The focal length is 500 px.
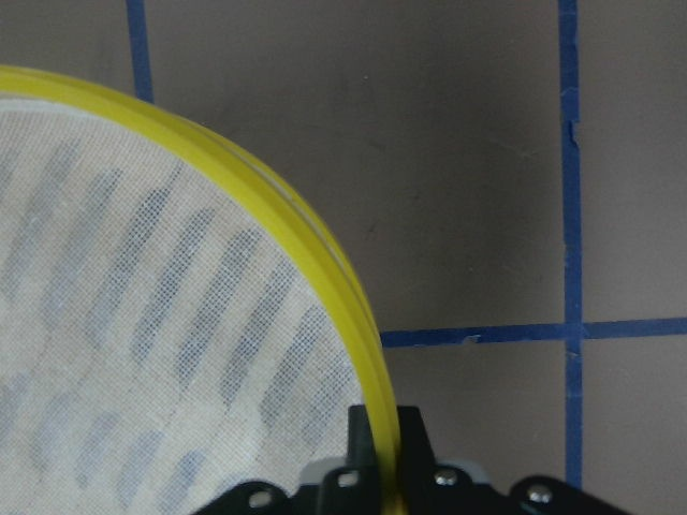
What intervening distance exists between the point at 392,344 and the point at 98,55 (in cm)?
23.8

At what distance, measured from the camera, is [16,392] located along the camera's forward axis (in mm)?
161

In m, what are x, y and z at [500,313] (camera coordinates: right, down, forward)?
(0.090, 0.033, 0.291)

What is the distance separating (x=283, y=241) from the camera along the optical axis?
120 millimetres

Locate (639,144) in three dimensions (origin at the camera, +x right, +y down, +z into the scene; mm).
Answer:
(163, -63, 276)

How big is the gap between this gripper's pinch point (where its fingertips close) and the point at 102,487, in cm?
9.5

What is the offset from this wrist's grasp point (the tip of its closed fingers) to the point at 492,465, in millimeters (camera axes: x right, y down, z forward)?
(77, 69, 144)

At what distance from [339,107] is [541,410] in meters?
0.21

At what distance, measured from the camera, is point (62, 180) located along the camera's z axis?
0.15 meters

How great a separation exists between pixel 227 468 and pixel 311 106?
196 mm

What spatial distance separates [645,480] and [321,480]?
0.28 m

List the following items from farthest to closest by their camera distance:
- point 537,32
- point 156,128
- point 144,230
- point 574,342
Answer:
point 574,342, point 537,32, point 144,230, point 156,128

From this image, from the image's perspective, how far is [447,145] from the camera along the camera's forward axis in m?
0.28

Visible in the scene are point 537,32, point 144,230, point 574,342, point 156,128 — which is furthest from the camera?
point 574,342

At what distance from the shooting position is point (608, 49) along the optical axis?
10.62 inches

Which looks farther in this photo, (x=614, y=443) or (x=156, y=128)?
(x=614, y=443)

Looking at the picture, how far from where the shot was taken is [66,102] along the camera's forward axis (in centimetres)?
11.9

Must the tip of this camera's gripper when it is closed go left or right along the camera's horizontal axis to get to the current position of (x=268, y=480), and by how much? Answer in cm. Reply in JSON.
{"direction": "left", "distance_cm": 3.7}

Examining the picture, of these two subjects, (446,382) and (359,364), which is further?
(446,382)

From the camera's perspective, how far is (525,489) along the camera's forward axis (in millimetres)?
107

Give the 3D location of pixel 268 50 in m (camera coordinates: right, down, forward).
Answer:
(-0.043, -0.115, 0.279)

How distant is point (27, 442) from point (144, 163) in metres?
0.10

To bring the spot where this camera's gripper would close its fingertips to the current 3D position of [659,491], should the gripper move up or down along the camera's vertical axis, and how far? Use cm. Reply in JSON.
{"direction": "down", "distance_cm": 8.6}

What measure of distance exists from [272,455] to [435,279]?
6.24 inches

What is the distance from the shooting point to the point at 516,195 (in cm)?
28.2

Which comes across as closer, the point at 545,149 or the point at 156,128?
the point at 156,128

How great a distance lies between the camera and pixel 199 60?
0.28 m
